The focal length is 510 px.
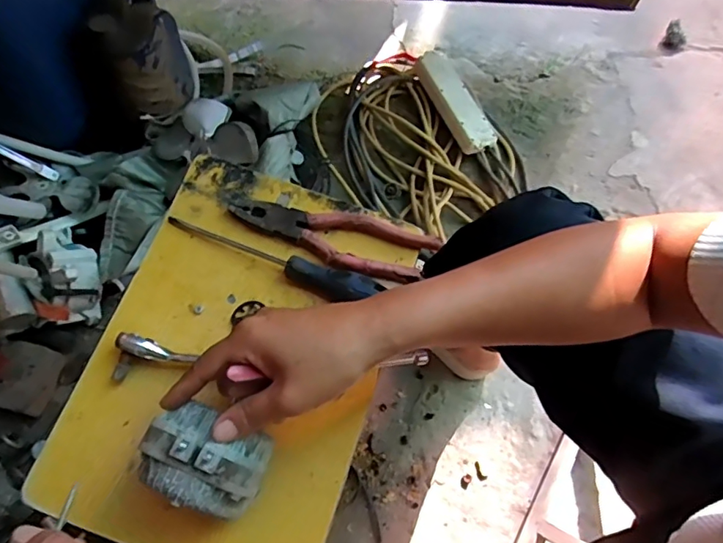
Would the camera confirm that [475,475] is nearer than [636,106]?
Yes

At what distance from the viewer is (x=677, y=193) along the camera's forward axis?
3.375ft

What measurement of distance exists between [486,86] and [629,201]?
375 millimetres

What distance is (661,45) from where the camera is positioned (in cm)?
119.3

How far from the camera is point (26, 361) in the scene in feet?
2.641

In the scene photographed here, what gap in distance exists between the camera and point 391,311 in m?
0.337

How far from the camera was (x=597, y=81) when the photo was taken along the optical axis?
112.4 cm

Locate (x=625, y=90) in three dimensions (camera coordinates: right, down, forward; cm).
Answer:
(56.2, -38.6, 112.2)

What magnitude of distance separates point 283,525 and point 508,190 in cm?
78.1

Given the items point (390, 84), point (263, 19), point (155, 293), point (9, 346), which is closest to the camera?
point (155, 293)

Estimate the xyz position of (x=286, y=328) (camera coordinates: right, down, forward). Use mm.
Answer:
(-49, 37, 331)

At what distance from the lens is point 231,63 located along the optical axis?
3.642 feet

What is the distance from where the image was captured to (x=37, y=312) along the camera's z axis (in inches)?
30.68

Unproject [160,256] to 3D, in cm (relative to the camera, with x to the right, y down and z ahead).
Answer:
(-18.4, -1.4, 46.4)

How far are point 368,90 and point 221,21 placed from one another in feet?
1.287

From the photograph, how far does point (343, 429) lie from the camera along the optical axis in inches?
16.81

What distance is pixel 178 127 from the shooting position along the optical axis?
918 mm

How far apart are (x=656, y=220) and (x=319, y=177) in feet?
2.294

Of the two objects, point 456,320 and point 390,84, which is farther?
point 390,84

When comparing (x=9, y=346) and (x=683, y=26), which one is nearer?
(x=9, y=346)

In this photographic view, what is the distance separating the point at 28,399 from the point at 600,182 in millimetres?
1099

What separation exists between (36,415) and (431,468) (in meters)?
0.640

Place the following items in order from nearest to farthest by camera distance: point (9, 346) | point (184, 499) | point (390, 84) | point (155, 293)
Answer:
point (184, 499) → point (155, 293) → point (9, 346) → point (390, 84)
